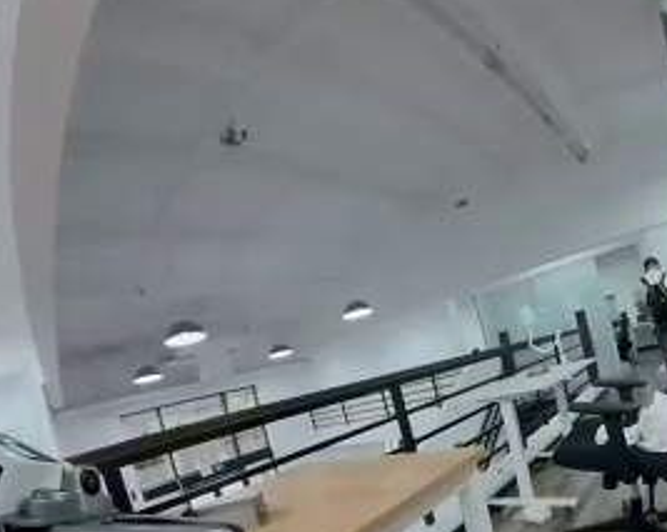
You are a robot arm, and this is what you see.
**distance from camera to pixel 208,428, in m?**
1.30 meters

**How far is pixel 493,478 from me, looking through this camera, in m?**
2.13 meters

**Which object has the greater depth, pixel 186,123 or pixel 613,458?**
pixel 186,123

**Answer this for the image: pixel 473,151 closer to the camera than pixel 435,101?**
no

